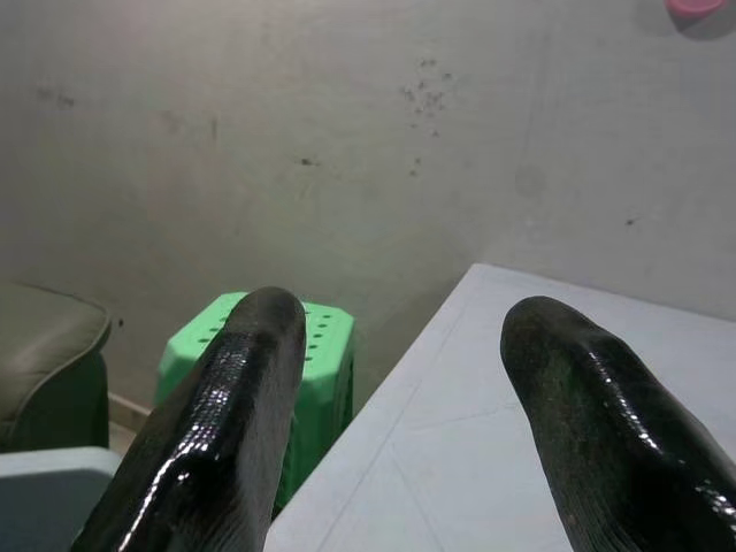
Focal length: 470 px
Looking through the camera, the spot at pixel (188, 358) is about 69.5 cm away.
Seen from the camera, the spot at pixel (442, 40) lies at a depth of 81.6 cm.
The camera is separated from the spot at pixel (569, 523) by 7.4 cm.
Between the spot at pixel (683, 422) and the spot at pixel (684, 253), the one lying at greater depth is the spot at pixel (684, 253).
